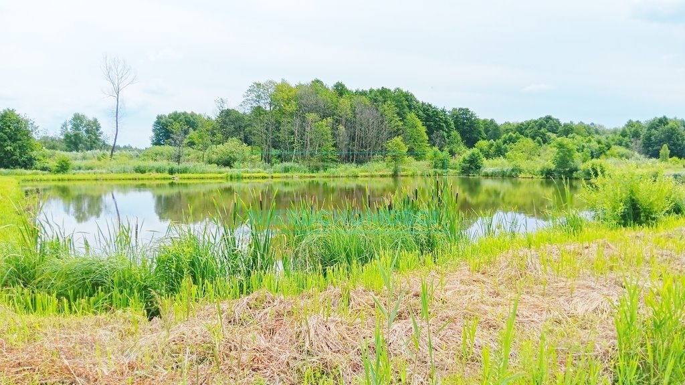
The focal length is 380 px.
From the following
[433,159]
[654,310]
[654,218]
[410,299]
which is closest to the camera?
[654,310]

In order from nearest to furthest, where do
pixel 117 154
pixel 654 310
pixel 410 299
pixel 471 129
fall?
pixel 654 310 → pixel 410 299 → pixel 471 129 → pixel 117 154

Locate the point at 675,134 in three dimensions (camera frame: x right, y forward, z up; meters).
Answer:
(43.66, 50.47, 7.68)

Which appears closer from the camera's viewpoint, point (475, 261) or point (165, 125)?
point (475, 261)

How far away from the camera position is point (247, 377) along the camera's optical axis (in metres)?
2.07

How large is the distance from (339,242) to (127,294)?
2568 millimetres

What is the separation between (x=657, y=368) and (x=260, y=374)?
2.06 m

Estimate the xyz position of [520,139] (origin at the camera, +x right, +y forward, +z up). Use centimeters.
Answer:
(1932, 4184, 578)

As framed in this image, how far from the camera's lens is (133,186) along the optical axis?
25406 millimetres

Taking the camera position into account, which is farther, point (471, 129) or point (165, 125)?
point (165, 125)

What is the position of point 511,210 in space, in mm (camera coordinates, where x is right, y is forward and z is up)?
(5698, 12977, -621)

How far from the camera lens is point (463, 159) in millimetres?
29578

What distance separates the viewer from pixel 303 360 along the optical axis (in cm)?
221

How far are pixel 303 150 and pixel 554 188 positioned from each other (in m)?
18.2

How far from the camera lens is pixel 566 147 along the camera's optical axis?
2981cm

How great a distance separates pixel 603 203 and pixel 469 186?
57.1ft

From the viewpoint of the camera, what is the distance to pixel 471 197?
17.6 metres

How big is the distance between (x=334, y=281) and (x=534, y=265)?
201 cm

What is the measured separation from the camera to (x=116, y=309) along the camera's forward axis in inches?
144

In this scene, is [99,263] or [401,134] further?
[401,134]

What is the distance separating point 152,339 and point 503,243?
14.6 ft

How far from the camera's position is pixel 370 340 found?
7.66ft

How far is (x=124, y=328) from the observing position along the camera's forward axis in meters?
2.81
